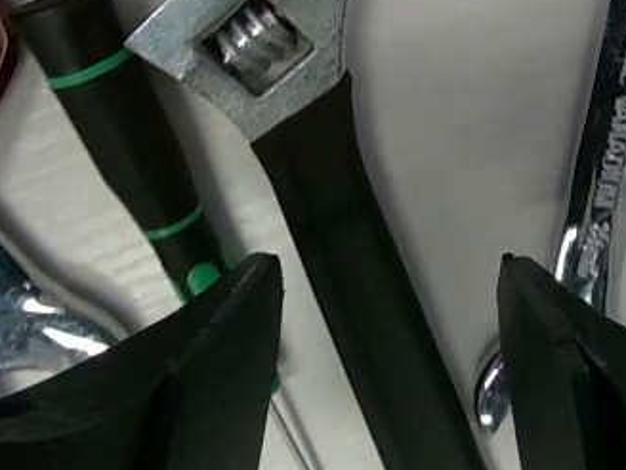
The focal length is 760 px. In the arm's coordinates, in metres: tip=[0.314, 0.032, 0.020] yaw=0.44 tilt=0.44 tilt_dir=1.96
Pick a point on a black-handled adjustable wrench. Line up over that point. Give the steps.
Black-handled adjustable wrench: at (331, 205)
Where the gripper would land: (386, 249)
Error right in the picture ≈ -0.011 m
Error up in the picture ≈ 0.012 m
Picture right, in the arm's axes = (cos(yaw), sin(yaw)) = (cos(0.44), sin(0.44)) = (0.905, 0.426)
Picture up, in the arm's axes = (-sin(yaw), cos(yaw)) = (-0.426, 0.905)
Move = error right × picture right + error up × picture up = -0.011 × (0.905, 0.426) + 0.012 × (-0.426, 0.905) = (-0.015, 0.006) m
Target = tip + move = (0.314, 0.032) + (-0.015, 0.006) = (0.299, 0.038) m
Distance to move = √((-0.015)² + 0.006²) = 0.016 m
Lined up already (within 0.02 m)? 0.016 < 0.02, so yes
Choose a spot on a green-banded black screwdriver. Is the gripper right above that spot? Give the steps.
Green-banded black screwdriver: at (132, 155)
Where the gripper would land: (386, 249)
Error right in the picture ≈ -0.047 m
Error up in the picture ≈ 0.025 m
Picture right, in the arm's axes = (cos(yaw), sin(yaw)) = (cos(0.44), sin(0.44)) = (0.905, 0.426)
Picture up, in the arm's axes = (-sin(yaw), cos(yaw)) = (-0.426, 0.905)
Move = error right × picture right + error up × picture up = -0.047 × (0.905, 0.426) + 0.025 × (-0.426, 0.905) = (-0.053, 0.003) m
Target = tip + move = (0.314, 0.032) + (-0.053, 0.003) = (0.261, 0.035) m
Distance to move = √((-0.053)² + 0.003²) = 0.053 m
Lined up (within 0.02 m)? 0.053 ≥ 0.02, so no
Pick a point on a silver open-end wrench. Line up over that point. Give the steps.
Silver open-end wrench: at (623, 75)
Where the gripper would land: (386, 249)
Error right in the picture ≈ 0.046 m
Error up in the picture ≈ 0.037 m
Picture right, in the arm's axes = (cos(yaw), sin(yaw)) = (cos(0.44), sin(0.44)) = (0.905, 0.426)
Picture up, in the arm's axes = (-sin(yaw), cos(yaw)) = (-0.426, 0.905)
Move = error right × picture right + error up × picture up = 0.046 × (0.905, 0.426) + 0.037 × (-0.426, 0.905) = (0.026, 0.053) m
Target = tip + move = (0.314, 0.032) + (0.026, 0.053) = (0.340, 0.085) m
Distance to move = √(0.026² + 0.053²) = 0.059 m
Lined up already (within 0.02 m)? 0.059 ≥ 0.02, so no
